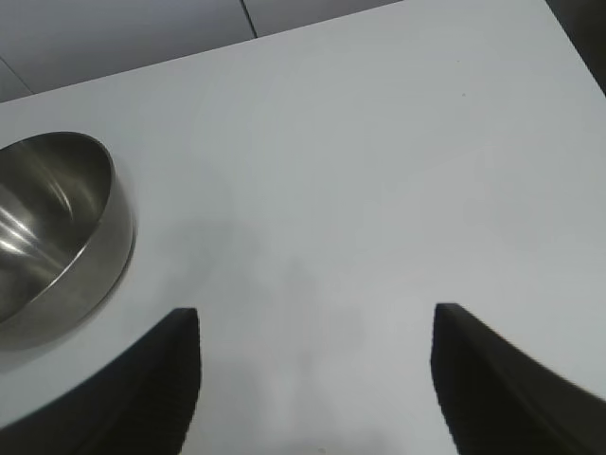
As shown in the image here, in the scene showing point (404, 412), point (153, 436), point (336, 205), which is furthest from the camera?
point (336, 205)

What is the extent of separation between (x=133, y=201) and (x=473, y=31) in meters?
0.323

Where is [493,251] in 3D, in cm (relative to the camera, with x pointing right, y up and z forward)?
(11.3, -2.1, 29.5)

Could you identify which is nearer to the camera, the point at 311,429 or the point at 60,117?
the point at 311,429

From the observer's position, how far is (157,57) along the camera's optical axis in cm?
57.8

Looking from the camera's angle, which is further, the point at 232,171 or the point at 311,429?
the point at 232,171

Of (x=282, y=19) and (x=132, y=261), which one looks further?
(x=282, y=19)

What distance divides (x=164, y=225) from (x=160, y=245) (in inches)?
0.77

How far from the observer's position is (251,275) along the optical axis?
32.5 centimetres

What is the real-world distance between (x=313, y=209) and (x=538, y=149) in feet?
0.519

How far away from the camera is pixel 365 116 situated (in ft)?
1.291

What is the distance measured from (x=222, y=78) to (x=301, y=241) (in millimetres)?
223

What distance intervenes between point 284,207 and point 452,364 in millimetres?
257

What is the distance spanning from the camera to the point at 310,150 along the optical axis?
38.5cm

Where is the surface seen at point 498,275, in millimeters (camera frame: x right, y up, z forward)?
(112, -34, 285)

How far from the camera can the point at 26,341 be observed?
0.302 metres

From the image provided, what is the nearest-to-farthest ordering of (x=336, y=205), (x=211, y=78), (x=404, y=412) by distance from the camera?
(x=404, y=412), (x=336, y=205), (x=211, y=78)

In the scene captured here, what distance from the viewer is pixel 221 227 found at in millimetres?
357

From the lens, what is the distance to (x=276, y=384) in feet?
0.902

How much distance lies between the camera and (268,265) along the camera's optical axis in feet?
1.073

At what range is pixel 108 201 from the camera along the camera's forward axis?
31.2cm

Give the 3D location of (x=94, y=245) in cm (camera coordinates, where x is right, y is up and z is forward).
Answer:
(-13.1, -1.7, 30.1)

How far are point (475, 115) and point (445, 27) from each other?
11.9 centimetres
